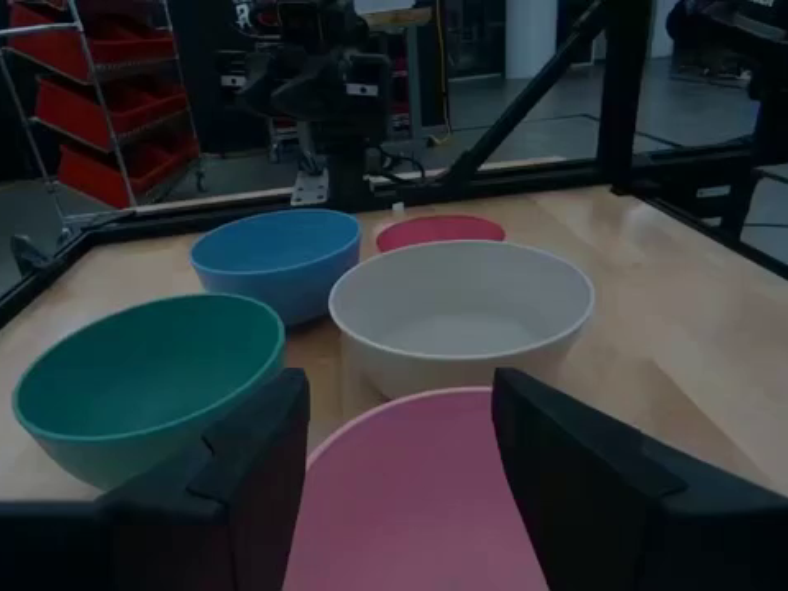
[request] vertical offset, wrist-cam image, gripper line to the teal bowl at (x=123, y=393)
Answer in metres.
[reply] down 0.124 m
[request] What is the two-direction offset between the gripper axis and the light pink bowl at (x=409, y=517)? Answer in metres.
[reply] right 0.012 m, down 0.125 m
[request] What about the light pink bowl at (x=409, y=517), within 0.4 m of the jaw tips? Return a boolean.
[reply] true
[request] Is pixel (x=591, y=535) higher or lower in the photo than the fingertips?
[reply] lower
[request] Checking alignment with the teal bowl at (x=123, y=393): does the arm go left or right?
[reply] left
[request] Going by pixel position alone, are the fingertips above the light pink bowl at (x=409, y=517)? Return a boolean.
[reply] true
